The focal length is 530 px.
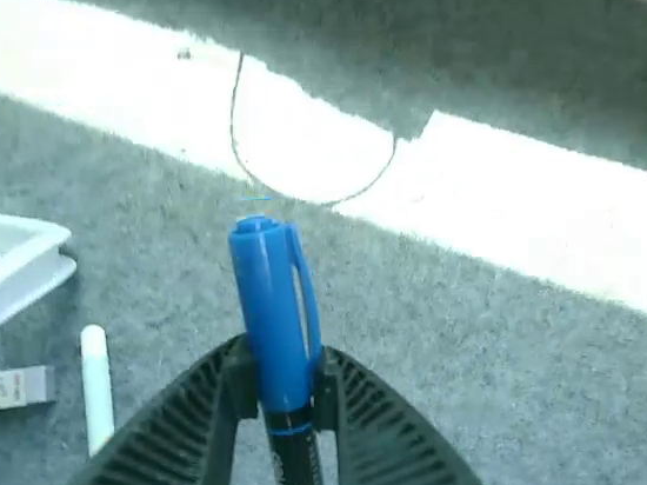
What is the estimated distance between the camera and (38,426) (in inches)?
9.58

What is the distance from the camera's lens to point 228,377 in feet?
0.363

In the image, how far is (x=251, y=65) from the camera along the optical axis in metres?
0.307

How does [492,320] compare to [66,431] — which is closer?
[66,431]

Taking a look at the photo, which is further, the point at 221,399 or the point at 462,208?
the point at 462,208

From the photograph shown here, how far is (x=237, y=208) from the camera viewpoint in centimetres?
28.3

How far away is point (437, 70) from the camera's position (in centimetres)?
31.9

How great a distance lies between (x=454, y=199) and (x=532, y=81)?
0.093 m

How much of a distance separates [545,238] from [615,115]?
94mm

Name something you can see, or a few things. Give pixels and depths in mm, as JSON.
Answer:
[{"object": "blue pen", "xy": [272, 310], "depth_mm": 112}]

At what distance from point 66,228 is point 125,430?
0.207m

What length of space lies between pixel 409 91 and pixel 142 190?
161mm

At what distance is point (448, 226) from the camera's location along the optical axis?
293 mm

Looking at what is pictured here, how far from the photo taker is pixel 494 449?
261 millimetres

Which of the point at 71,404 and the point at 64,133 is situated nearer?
the point at 71,404

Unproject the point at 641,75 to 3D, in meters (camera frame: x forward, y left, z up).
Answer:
(0.333, -0.196, 0.103)

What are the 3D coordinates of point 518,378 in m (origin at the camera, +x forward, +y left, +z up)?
(0.272, -0.100, -0.070)

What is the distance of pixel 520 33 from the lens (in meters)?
0.332
